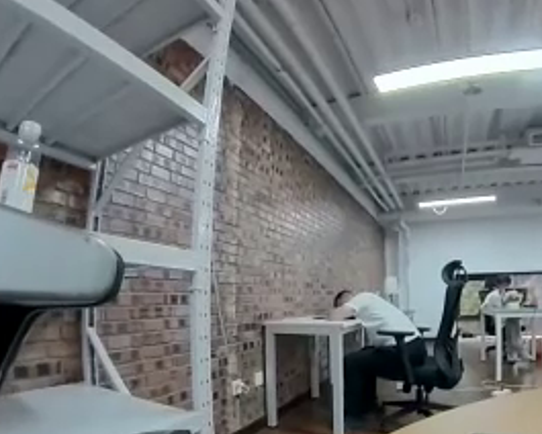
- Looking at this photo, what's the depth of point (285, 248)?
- Roughly 232.1cm
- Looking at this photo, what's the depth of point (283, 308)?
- Roughly 215.8cm
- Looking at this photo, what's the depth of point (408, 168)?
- Roughly 381.4cm
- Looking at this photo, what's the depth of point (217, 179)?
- Roughly 178.8cm
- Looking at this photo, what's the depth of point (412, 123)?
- Roughly 314.2cm
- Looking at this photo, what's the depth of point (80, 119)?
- Roughly 86.2cm
